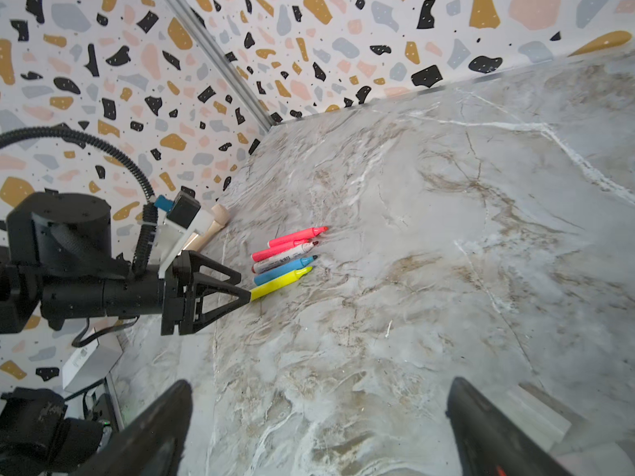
Which object has the greater depth, the spot at pixel <548, 177> or the spot at pixel <335, 9>?
[A] the spot at pixel <335, 9>
[B] the spot at pixel <548, 177>

A

closer to camera: the spot at pixel <120, 399> or the spot at pixel <419, 193>?
[A] the spot at pixel <419, 193>
[B] the spot at pixel <120, 399>

A

How much distance separates the camera from the spot at pixel <309, 114>?
[A] 2.031 meters
[B] 3.276 meters
[C] 1.259 meters
[D] 0.780 meters

D

depth check: the spot at pixel <471, 330> vs the spot at pixel <160, 235>, which is farther
[A] the spot at pixel <160, 235>
[B] the spot at pixel <471, 330>

A

What's the length of the vector from the spot at pixel <335, 9> to the spot at pixel <309, 114>?
[A] 0.197 meters
[B] 0.283 meters

B

Estimate the true distance between the spot at pixel <548, 177> and the spot at pixel <471, 330>.
[A] 0.076 meters
[B] 0.116 meters
[C] 0.270 meters
[D] 0.177 meters

D

